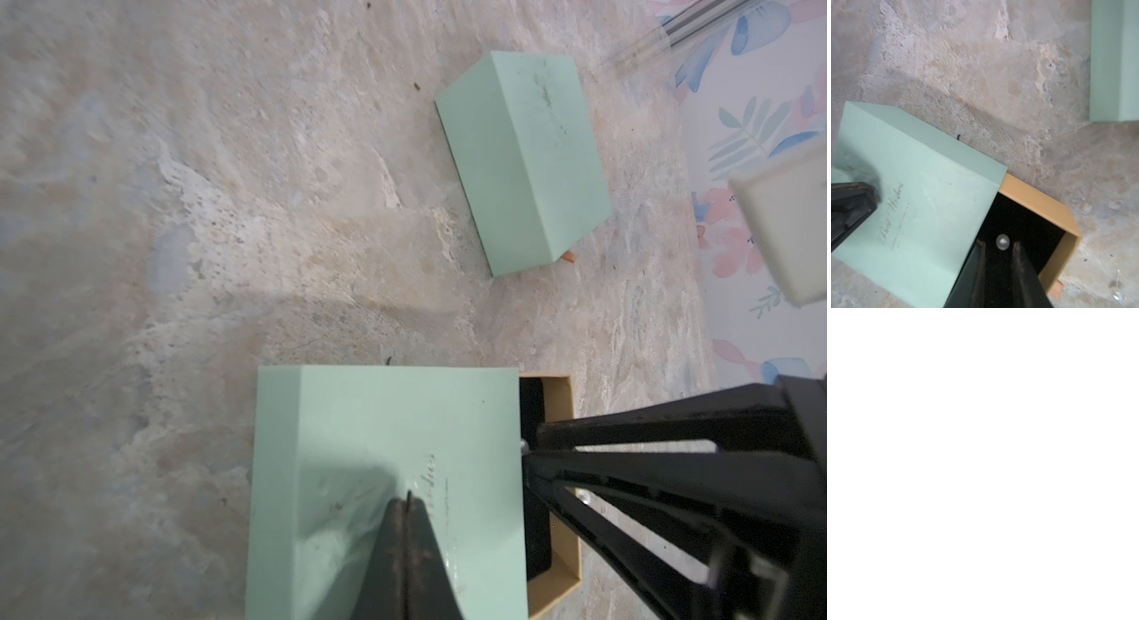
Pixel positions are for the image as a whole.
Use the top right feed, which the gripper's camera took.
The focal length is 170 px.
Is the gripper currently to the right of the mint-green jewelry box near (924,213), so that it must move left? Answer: Yes.
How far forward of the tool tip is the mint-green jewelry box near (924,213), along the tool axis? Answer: Looks like 0.9 cm.
